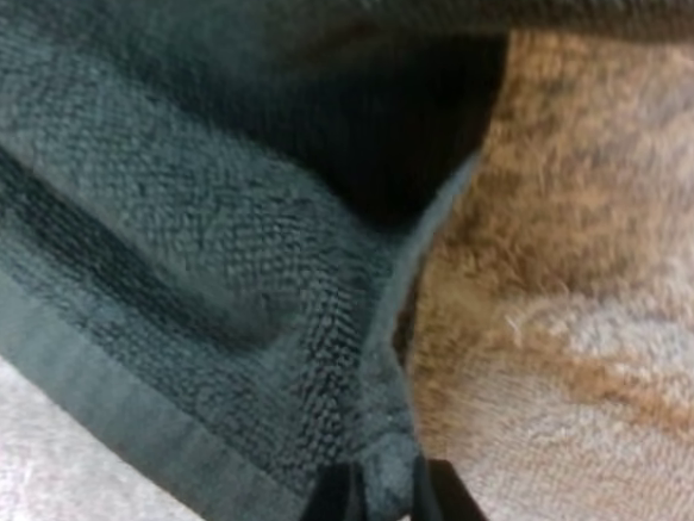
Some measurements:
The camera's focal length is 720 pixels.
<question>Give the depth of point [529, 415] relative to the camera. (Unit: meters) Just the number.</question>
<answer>0.195</answer>
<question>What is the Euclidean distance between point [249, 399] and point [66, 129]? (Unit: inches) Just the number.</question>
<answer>2.5</answer>
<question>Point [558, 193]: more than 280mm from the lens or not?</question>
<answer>No</answer>
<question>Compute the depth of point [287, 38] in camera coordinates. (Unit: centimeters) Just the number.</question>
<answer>13.8</answer>
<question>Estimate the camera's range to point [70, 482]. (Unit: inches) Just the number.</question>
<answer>7.9</answer>
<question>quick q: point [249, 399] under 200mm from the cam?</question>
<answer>Yes</answer>
